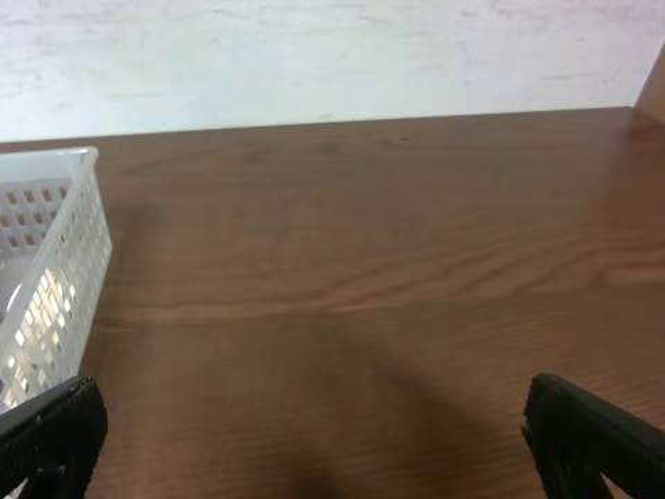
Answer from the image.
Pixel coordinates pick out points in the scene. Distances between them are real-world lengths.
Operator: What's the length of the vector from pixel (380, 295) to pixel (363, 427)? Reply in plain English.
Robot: 11 centimetres or so.
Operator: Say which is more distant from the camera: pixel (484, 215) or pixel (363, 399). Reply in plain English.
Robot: Pixel (484, 215) sits farther back.
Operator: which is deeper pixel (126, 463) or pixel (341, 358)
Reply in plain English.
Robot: Pixel (341, 358) lies farther out.
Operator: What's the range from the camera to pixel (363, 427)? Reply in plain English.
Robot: It's about 26 centimetres away.
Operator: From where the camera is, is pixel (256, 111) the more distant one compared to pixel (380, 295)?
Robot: yep
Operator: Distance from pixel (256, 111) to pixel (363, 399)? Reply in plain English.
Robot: ~43 centimetres
